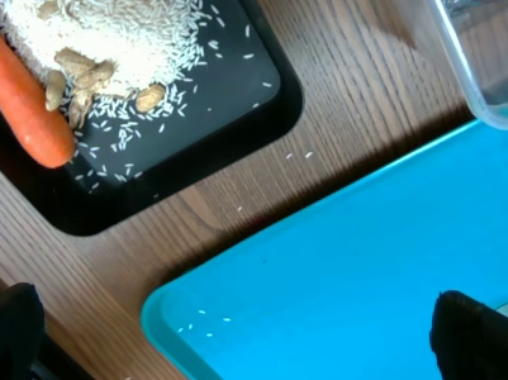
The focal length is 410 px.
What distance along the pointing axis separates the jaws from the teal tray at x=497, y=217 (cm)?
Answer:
19.0 centimetres
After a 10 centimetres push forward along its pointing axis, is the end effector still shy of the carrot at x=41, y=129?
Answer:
yes
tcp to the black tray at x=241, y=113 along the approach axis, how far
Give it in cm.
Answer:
19.3 centimetres
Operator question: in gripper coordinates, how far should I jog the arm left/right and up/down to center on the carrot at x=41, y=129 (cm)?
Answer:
left 12.3 centimetres / down 2.3 centimetres
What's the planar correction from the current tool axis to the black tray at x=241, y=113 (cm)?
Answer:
right 0.2 centimetres / down 2.2 centimetres
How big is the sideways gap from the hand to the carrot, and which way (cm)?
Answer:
left 12.3 centimetres
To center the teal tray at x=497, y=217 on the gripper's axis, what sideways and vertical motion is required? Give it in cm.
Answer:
right 19.8 centimetres / down 10.4 centimetres
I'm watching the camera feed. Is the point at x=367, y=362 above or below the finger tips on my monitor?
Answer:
below
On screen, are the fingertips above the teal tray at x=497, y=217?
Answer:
no
